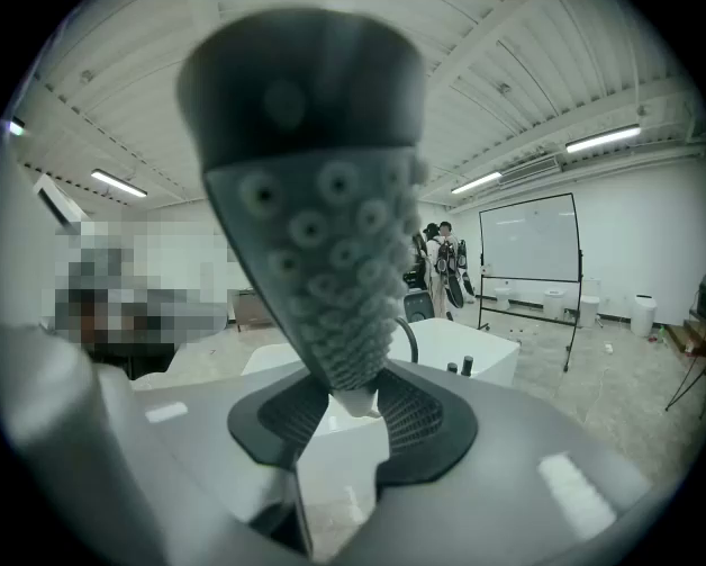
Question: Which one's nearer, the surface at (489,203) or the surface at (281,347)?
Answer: the surface at (281,347)

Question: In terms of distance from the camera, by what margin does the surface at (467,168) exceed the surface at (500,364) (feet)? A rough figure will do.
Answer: 5 ft

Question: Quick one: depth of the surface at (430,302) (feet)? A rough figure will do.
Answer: 5 ft

